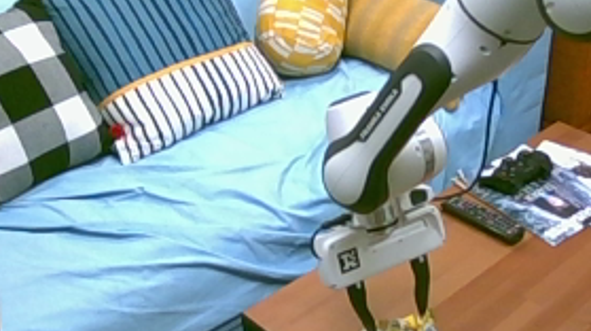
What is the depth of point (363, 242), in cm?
118.7
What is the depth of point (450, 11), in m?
0.93
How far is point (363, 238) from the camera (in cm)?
118.4
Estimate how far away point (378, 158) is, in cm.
99.4
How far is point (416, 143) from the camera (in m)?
1.07
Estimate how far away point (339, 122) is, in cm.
112.5
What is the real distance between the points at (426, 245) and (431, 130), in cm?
21.3
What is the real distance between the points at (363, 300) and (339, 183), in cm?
24.1
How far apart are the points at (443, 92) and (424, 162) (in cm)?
15.9
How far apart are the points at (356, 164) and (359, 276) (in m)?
0.23
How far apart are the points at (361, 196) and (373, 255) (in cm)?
19.1
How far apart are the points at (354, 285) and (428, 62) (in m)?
0.39
